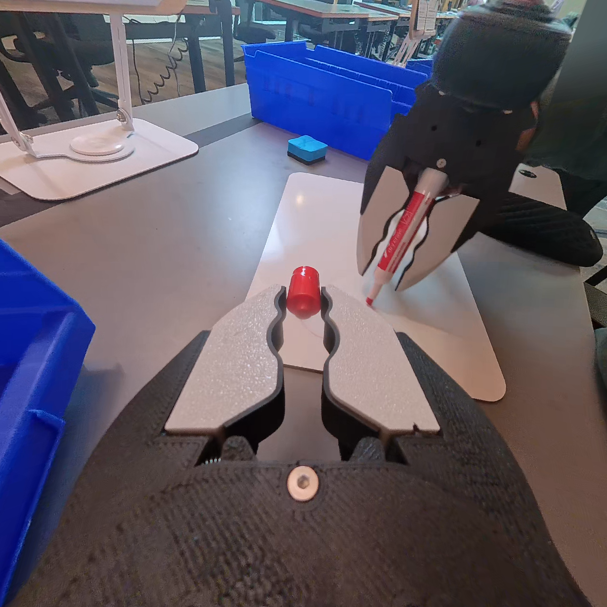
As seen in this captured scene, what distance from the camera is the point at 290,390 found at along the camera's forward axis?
19.1 cm

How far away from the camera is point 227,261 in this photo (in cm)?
26.5

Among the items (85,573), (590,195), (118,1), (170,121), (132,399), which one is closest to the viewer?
(85,573)

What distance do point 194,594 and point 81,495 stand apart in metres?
0.031

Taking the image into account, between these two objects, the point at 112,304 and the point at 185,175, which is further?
the point at 185,175

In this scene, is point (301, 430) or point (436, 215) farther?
point (436, 215)

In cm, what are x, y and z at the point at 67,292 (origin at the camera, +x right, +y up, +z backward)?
(-19.9, 0.9, -22.0)

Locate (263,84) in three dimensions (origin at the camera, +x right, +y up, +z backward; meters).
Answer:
(-0.071, 0.393, -0.471)

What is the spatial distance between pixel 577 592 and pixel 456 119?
0.716 feet

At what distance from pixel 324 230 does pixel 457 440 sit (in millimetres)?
284

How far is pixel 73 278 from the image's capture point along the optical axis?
230 mm

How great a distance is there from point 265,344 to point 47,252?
28.0 cm

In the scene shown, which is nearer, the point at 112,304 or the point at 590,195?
the point at 112,304

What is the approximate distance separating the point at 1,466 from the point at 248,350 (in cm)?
11.7

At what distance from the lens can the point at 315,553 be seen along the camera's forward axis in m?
0.041

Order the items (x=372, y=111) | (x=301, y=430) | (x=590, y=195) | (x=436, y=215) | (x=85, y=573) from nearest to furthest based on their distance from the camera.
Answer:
(x=85, y=573) < (x=301, y=430) < (x=436, y=215) < (x=372, y=111) < (x=590, y=195)

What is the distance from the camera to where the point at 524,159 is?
0.792 ft

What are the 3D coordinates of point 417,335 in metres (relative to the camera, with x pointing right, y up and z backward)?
(0.104, -0.029, -0.237)

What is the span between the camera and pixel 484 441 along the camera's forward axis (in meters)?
0.061

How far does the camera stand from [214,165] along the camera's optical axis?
15.26 inches

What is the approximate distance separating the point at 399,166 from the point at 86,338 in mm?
247

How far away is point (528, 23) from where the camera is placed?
0.297 feet

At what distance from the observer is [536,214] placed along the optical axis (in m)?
0.371
